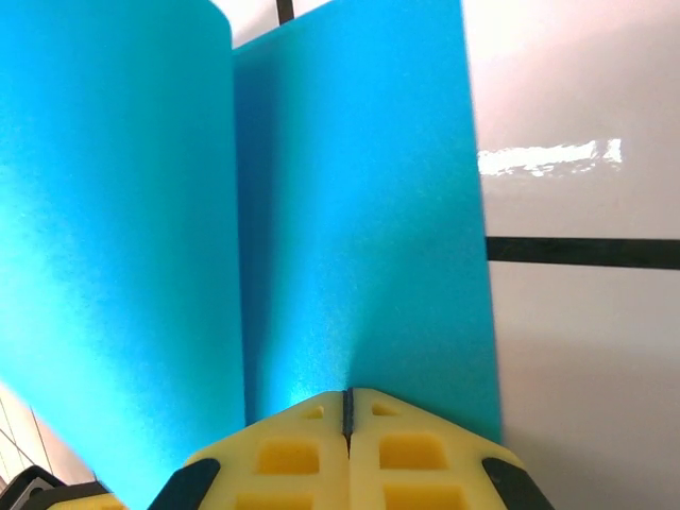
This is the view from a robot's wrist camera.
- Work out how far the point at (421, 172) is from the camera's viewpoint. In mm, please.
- 69 millimetres
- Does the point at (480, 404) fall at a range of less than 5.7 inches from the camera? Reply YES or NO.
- YES
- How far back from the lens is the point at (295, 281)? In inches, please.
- 3.7 inches
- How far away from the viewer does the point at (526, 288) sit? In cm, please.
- 6.5 centimetres
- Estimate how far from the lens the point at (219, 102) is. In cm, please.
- 7.7 centimetres
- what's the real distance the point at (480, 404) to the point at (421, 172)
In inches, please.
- 1.7 inches
